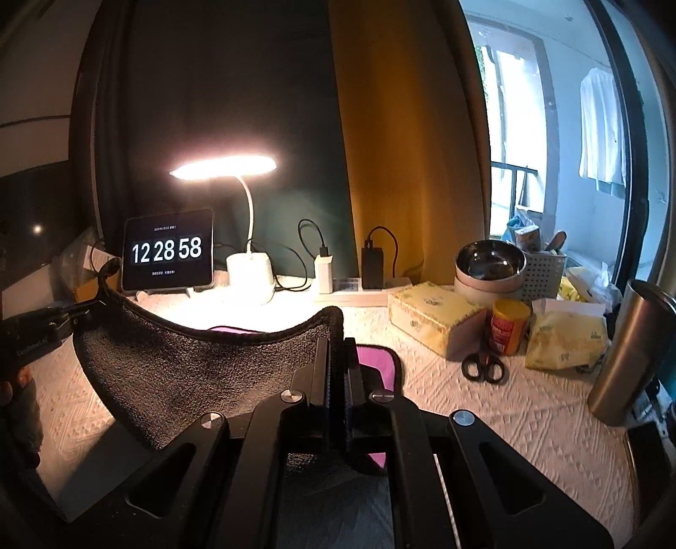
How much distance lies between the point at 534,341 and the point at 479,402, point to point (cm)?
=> Roughly 11.0 cm
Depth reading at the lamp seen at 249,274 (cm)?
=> Roughly 48.7 cm
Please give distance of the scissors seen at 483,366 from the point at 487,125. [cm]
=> Roughly 38.3 cm
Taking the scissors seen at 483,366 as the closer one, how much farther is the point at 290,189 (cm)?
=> Roughly 19.4 cm
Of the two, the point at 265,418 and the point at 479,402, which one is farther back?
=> The point at 479,402
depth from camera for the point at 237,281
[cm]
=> Roughly 49.2 cm
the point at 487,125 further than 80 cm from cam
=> No
